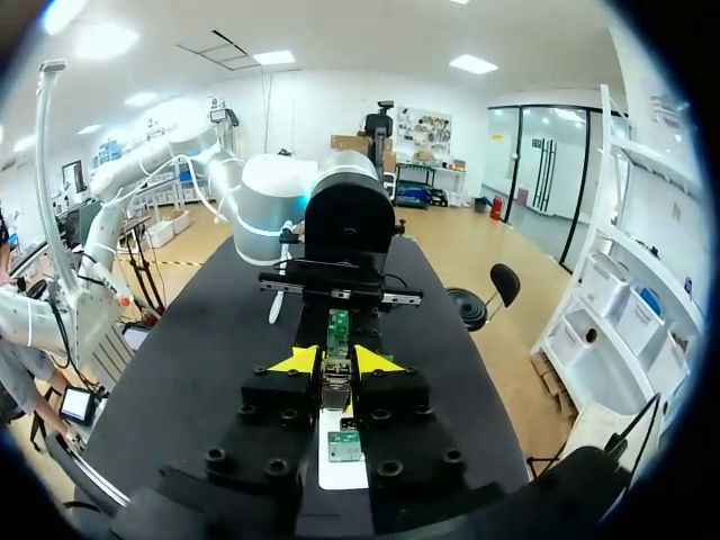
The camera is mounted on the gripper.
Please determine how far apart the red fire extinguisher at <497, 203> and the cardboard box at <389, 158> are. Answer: I get 224.2 cm.
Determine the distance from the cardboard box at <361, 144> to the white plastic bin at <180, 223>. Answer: My estimate is 307.1 cm.
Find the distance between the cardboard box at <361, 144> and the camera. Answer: It's about 353.7 cm away.
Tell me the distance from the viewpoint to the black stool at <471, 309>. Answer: 109.6 cm.
